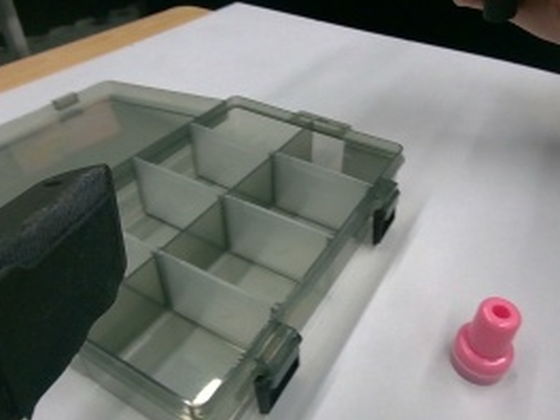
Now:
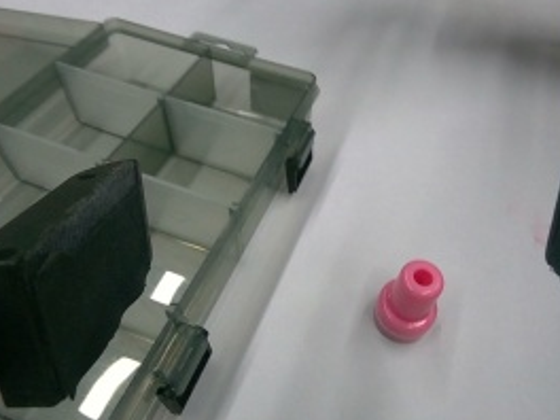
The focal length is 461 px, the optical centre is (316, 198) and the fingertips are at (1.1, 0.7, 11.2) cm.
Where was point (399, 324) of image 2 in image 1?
[476, 362]
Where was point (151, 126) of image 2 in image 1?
[257, 178]
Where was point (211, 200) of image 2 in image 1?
[311, 230]
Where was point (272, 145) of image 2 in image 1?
[363, 196]
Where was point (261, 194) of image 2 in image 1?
[349, 240]
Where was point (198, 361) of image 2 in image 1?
[289, 365]
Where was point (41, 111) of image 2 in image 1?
[172, 160]
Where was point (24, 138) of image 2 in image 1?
[162, 174]
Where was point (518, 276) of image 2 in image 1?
out of view
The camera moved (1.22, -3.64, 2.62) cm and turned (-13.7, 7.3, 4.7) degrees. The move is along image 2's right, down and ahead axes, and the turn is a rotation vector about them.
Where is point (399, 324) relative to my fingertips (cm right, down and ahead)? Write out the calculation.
Same point in image 1: (476, 362)
Lens distortion: small
With the camera's turn undone = (476, 362) rotated by (13.7, -7.3, -4.7) degrees = (414, 232)
Parallax in y = 232 − 324 = -92 px
Pixels from centre = 232 − 198 = 34 px
Depth = (focal length × move down − pixels from centre × move ahead) ÷ parallax = (461 × (-3.64) − 34 × 2.62) ÷ (-92) = (-1678.04 − 89.08) ÷ (-92) = -1767.12 ÷ (-92) = 19.2 cm
Right of the camera = (x − centre x) × depth ÷ focal length = (399 − 316) × 19.2 ÷ 461 = 3.5 cm
Down from the camera = (y − centre y) × depth ÷ focal length = (324 − 198) × 19.2 ÷ 461 = 5.2 cm
From the fingertips = (right, down, depth) − fingertips = (3.5, 5.2, 19.2) − (1.1, 0.7, 11.2) = (2.4, 4.5, 8.0) cm
Would the fingertips close on that exact spot? no
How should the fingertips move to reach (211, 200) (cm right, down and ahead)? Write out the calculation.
Same point in image 1: (311, 230)
Lens distortion: small
With the camera's turn undone = (311, 230) rotated by (13.7, -7.3, -4.7) degrees = (249, 121)
Parallax in y = 121 − 200 = -79 px
Pixels from centre = 121 − 198 = -77 px
Depth = (focal length × move down − pixels from centre × move ahead) ÷ parallax = (461 × (-3.64) − (-77) × 2.62) ÷ (-79) = (-1678.04 − (-201.74)) ÷ (-79) = -1476.3 ÷ (-79) = 18.7 cm
Right of the camera = (x − centre x) × depth ÷ focal length = (211 − 316) × 18.7 ÷ 461 = -4.3 cm
Down from the camera = (y − centre y) × depth ÷ focal length = (200 − 198) × 18.7 ÷ 461 = 0.1 cm
From the fingertips = (right, down, depth) − fingertips = (-4.3, 0.1, 18.7) − (1.1, 0.7, 11.2) = (-5.4, -0.6, 7.5) cm
Would the fingertips close on that exact spot? no
